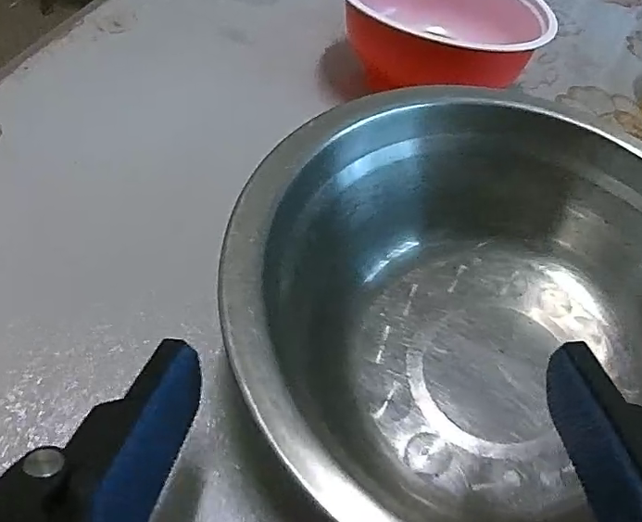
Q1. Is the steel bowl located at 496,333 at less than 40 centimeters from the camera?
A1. yes

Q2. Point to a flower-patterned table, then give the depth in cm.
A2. 23,250, 19.4 centimeters

